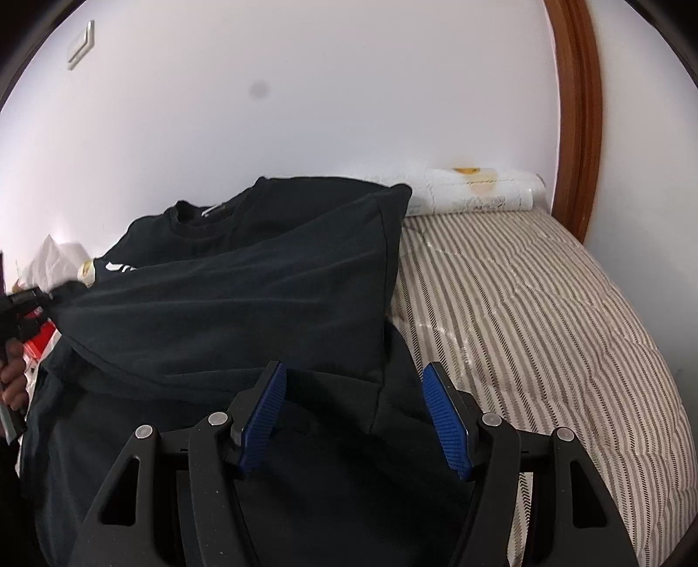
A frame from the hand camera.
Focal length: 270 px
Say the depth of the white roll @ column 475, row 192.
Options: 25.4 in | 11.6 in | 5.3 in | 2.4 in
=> 11.6 in
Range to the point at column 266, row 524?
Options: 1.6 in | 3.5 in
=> 3.5 in
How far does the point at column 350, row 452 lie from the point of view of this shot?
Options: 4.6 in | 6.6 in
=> 4.6 in
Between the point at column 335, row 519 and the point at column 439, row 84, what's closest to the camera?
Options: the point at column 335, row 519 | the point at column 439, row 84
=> the point at column 335, row 519
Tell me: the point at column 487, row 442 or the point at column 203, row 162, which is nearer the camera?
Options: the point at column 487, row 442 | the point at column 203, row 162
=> the point at column 487, row 442
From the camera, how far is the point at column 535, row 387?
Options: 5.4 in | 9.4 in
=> 5.4 in
